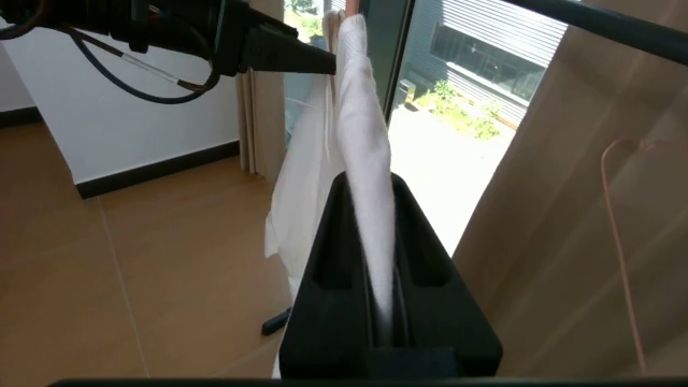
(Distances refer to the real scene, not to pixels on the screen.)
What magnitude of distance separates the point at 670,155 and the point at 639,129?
40mm

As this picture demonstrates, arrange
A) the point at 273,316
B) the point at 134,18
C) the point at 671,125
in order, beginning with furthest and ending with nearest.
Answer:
the point at 273,316
the point at 671,125
the point at 134,18

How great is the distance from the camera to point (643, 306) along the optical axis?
1.390 feet

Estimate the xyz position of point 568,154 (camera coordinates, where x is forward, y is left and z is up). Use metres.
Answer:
(0.452, -0.294, 0.050)

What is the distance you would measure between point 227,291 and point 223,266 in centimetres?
11.9

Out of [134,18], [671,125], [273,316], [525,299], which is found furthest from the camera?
[273,316]

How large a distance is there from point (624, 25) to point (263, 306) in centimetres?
128.3

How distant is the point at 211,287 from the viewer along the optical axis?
133.3cm

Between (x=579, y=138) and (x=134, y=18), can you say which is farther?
(x=579, y=138)

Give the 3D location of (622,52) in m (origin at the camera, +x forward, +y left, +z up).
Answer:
(0.377, -0.305, 0.154)

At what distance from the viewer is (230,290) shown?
1336mm

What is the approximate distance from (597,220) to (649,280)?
0.085m

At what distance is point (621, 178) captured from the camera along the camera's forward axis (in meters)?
0.409

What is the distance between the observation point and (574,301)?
0.493 metres

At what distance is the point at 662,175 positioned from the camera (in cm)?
37.7

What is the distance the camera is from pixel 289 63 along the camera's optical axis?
0.277 m

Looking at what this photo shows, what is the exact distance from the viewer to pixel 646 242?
403mm

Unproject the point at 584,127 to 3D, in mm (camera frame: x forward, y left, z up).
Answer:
(430, -299, 81)

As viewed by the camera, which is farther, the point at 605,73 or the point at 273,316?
the point at 273,316

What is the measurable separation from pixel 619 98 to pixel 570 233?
18.3 centimetres

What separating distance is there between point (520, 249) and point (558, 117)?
21.0 centimetres

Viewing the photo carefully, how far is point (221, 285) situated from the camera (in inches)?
52.93

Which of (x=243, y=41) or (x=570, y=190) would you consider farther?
(x=570, y=190)
